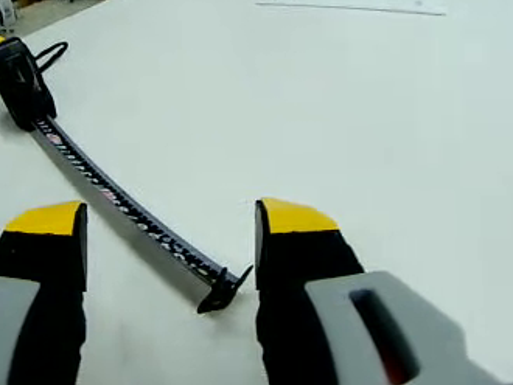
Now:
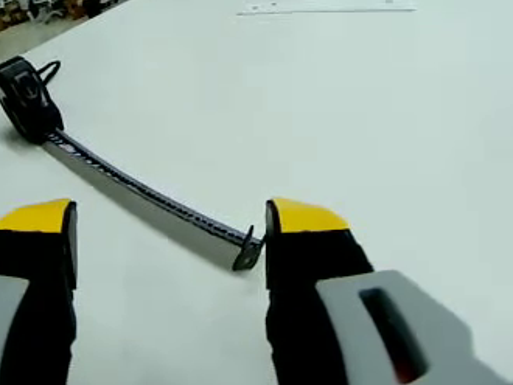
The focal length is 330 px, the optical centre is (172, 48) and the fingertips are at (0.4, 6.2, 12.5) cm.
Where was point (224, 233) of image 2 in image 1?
[198, 264]
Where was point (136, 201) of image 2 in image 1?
[111, 206]
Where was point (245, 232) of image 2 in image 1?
[221, 267]
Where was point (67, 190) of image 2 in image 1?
[46, 184]
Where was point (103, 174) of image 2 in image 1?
[82, 172]
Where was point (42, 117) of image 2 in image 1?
[33, 103]
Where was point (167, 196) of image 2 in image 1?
[144, 208]
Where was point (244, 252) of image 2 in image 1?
[215, 293]
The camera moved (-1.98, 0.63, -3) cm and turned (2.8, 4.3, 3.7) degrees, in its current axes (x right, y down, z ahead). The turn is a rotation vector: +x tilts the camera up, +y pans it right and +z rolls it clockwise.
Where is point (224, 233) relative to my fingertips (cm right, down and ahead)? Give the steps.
Same point in image 1: (198, 264)
Lens distortion: too large to triangulate
Estimated depth: about 15.4 cm
Right of the camera: about 2.8 cm
Down from the camera: about 9.8 cm
Offset = (right, down, depth) - fingertips = (2.8, 9.8, 15.4) - (0.4, 6.2, 12.5) = (2.4, 3.6, 2.9) cm
Between the fingers? no
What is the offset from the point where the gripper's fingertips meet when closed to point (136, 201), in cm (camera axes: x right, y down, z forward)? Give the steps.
Same point in image 1: (111, 206)
Lens distortion: large, but it mostly cancels out here
With the camera's turn undone = (111, 206) rotated by (-2.8, -4.3, -3.7) degrees = (94, 234)
Disparity in x = 94 - 136 = -42 px
Pixels from centre = 94 - 172 = -78 px
Depth = (focal length * move right - pixels from centre * move ahead) / disparity = (330 * (-1.98) - (-78) * (-3)) / (-42) = (-653.4 - 234) / (-42) = -887.4 / (-42) = 21.1 cm
Right of the camera: about -2.6 cm
Down from the camera: about 10.6 cm
Offset = (right, down, depth) - fingertips = (-2.6, 10.6, 21.1) - (0.4, 6.2, 12.5) = (-3.0, 4.4, 8.6) cm
Between the fingers? no
